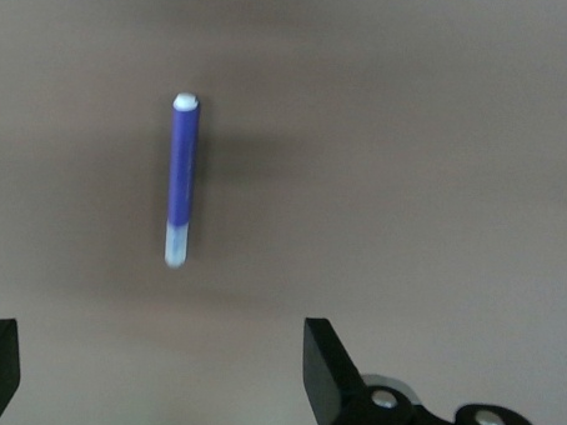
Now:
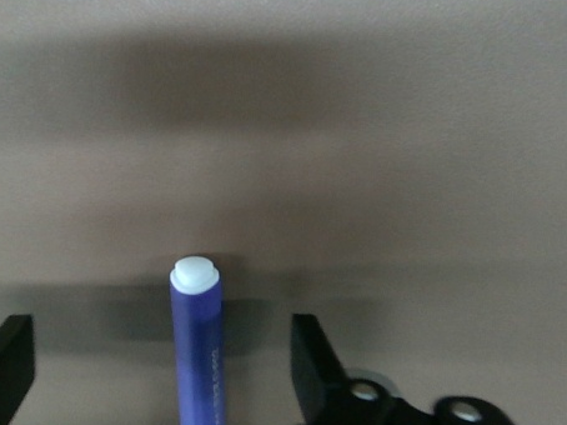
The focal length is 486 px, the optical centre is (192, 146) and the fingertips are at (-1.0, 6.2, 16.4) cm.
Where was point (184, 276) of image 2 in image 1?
[180, 103]
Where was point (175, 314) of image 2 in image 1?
[173, 124]
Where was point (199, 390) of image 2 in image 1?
[180, 172]
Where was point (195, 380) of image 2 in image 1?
[179, 165]
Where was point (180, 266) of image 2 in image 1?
[178, 98]
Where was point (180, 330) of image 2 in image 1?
[175, 133]
